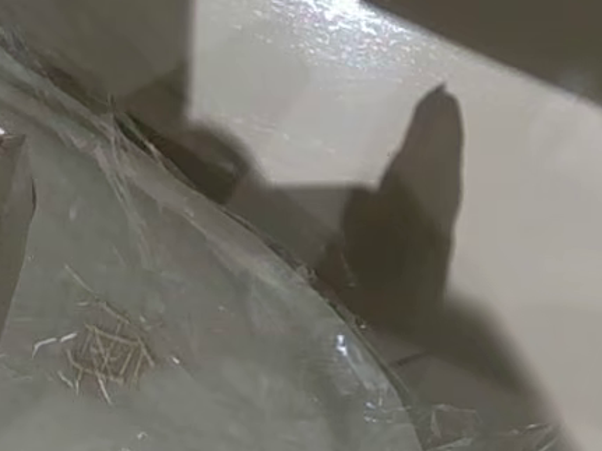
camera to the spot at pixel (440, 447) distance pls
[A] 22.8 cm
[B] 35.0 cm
A
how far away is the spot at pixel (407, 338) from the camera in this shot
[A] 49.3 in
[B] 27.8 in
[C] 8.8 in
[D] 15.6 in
C
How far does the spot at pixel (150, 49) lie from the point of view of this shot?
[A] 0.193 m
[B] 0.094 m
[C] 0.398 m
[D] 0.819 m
A
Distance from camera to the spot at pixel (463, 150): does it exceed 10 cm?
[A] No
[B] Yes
B
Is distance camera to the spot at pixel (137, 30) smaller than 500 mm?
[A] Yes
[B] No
A
